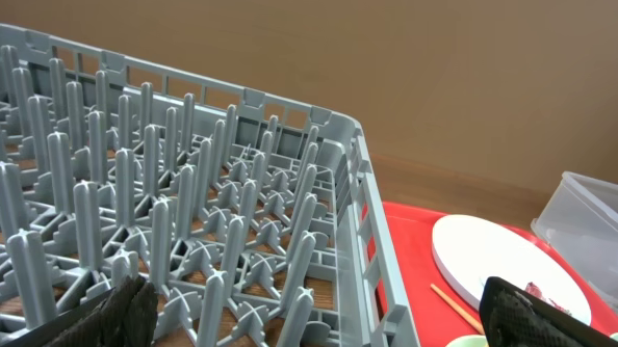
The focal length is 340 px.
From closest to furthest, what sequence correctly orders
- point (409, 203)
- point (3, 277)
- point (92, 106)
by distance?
point (3, 277)
point (92, 106)
point (409, 203)

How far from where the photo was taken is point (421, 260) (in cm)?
39.8

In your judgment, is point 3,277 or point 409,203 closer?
point 3,277

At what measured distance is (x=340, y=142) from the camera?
0.485 metres

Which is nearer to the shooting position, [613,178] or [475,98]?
[475,98]

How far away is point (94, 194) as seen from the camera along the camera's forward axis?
0.234 meters

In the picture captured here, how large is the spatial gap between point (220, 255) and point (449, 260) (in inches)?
10.57

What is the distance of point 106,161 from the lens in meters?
0.354

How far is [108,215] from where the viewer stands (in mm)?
320

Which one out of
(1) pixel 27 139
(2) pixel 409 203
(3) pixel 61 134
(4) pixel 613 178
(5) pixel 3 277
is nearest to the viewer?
(5) pixel 3 277

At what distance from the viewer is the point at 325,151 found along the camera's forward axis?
0.489 m

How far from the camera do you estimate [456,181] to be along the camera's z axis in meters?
0.633

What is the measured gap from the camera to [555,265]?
0.422 m

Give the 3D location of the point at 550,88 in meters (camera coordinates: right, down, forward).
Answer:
(0.438, -0.154, 0.592)

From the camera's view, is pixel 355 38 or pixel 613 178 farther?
pixel 613 178

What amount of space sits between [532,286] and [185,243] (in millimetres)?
385

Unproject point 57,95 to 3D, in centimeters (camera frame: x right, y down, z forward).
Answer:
(-30.6, -9.6, 41.7)

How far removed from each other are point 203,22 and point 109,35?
0.496 feet

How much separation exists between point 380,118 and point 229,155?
296 mm

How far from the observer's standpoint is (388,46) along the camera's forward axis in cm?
55.2

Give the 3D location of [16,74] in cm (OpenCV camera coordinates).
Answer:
(-33.9, -11.5, 39.8)

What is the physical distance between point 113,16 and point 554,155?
2.730ft

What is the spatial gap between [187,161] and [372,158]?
34.4cm
